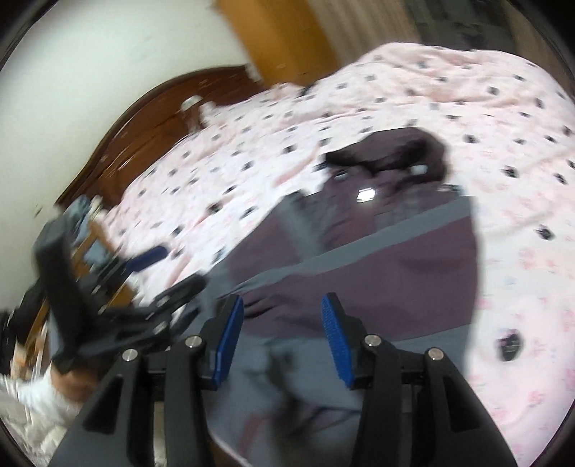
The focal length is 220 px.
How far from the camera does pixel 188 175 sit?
0.78m

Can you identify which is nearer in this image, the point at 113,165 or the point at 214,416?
the point at 214,416

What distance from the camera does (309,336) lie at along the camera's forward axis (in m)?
0.18

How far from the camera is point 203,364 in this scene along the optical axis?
67 mm

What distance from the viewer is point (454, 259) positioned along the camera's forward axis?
0.16m

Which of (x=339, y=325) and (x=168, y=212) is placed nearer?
(x=339, y=325)

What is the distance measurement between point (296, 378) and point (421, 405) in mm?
131

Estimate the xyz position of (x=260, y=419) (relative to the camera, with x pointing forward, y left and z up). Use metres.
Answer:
(0.145, 0.019, -0.154)

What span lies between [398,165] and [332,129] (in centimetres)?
33.4

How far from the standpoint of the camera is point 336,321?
0.09m

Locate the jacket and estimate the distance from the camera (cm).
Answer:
(367, 259), 20.1 cm

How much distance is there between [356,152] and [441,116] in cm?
29.5

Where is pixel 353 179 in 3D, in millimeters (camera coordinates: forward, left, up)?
(301, -104, 92)

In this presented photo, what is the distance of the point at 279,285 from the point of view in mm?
222

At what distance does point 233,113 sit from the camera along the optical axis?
1.06m

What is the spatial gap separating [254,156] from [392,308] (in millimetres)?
587

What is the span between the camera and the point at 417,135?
244 mm

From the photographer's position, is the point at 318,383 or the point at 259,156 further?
the point at 259,156
